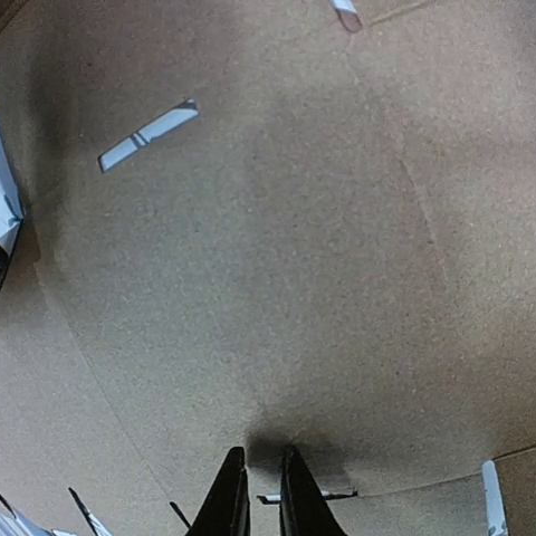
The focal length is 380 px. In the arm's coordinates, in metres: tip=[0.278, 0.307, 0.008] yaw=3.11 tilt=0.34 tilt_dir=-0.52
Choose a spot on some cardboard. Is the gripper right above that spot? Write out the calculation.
Cardboard: pixel (352, 267)
Where the gripper would land: (268, 451)
Error right in the picture ~ 0.018 m
Error up in the picture ~ 0.055 m
Picture right, in the arm's axes = (cos(yaw), sin(yaw)) = (cos(3.11), sin(3.11)) = (-1.000, 0.032)
Picture up, in the arm's axes = (-sin(yaw), cos(yaw)) = (-0.032, -1.000)
Move = error right * picture right + error up * picture up = 0.018 * (-1.000, 0.032) + 0.055 * (-0.032, -1.000) = (-0.020, -0.054) m
New position = tip + move = (0.278, 0.307) + (-0.020, -0.054) = (0.258, 0.253) m
Distance to move = sqrt((-0.020)**2 + (-0.054)**2) = 0.058 m
Lined up (within 0.02 m)? 0.058 >= 0.02, so no
